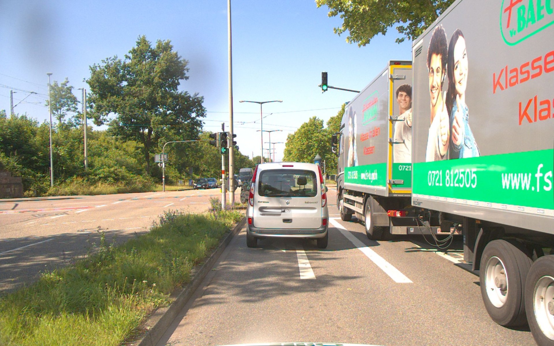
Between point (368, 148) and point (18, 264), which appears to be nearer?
point (18, 264)

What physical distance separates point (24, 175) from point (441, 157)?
4179cm

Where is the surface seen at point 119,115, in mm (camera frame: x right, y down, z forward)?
(-22233, -7202, 63929)

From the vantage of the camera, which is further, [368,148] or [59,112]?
[59,112]

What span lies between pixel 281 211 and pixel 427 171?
129 inches

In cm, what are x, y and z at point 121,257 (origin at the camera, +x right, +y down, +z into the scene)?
(-242, 125, 702)

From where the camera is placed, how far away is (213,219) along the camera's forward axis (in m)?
12.8

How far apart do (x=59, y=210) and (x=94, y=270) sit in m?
20.4

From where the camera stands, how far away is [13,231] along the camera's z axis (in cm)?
1549

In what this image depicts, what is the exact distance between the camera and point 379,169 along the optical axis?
366 inches

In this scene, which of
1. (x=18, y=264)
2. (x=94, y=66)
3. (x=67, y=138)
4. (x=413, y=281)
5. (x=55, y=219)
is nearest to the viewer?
(x=413, y=281)

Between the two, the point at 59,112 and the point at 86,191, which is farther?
the point at 59,112

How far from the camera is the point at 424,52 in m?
7.36

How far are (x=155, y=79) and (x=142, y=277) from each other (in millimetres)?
63754

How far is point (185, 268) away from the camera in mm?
6094

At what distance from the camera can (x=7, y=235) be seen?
47.0 feet

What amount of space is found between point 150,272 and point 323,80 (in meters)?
16.5

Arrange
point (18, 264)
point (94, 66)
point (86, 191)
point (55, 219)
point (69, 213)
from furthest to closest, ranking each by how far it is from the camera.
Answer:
point (94, 66) > point (86, 191) > point (69, 213) > point (55, 219) > point (18, 264)

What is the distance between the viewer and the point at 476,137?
5372 millimetres

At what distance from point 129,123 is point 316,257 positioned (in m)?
68.8

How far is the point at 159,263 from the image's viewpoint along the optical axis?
22.7ft

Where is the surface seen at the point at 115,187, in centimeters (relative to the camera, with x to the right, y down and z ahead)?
(-1638, 166, 4589)

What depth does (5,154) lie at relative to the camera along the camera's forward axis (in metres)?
40.5
